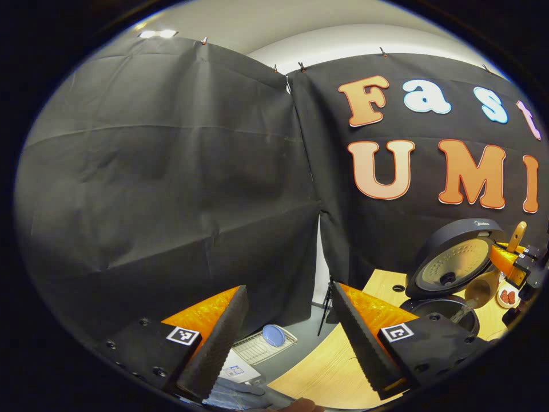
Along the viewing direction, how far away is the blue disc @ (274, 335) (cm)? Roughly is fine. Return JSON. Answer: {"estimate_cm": 94}
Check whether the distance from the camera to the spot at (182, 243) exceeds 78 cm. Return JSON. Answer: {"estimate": false}
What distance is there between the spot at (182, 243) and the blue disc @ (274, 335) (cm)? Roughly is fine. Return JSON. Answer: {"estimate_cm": 102}
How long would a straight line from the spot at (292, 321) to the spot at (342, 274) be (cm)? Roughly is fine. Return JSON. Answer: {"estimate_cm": 60}
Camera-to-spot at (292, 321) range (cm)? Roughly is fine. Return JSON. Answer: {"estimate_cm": 114}
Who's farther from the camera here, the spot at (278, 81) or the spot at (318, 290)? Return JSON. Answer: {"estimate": "spot at (318, 290)"}
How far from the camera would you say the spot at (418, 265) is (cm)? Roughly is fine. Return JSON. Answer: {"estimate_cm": 25}
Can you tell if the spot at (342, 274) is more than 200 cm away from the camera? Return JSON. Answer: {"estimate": false}
